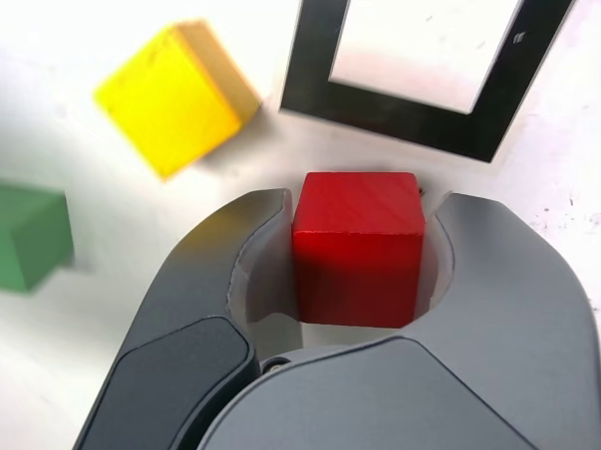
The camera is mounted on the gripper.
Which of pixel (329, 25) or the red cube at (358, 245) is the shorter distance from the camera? red cube at (358, 245)
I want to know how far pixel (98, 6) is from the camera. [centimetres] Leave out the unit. 15.7
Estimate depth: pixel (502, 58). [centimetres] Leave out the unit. 15.5
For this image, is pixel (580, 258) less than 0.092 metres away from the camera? Nope
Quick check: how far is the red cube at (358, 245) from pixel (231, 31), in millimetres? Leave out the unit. 105
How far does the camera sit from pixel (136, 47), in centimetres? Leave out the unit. 16.4
